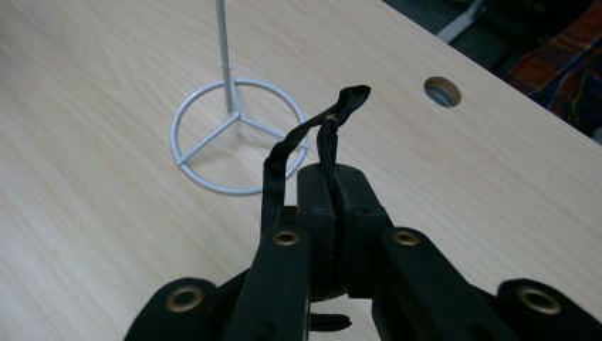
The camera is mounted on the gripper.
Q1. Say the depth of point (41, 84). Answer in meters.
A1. ~0.312m

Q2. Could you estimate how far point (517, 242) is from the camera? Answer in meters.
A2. ~0.305m

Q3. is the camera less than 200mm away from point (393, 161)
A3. no

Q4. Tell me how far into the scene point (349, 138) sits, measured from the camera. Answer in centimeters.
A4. ~33.3cm

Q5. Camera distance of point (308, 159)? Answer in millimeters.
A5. ~314mm

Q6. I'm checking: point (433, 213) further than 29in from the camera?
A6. no

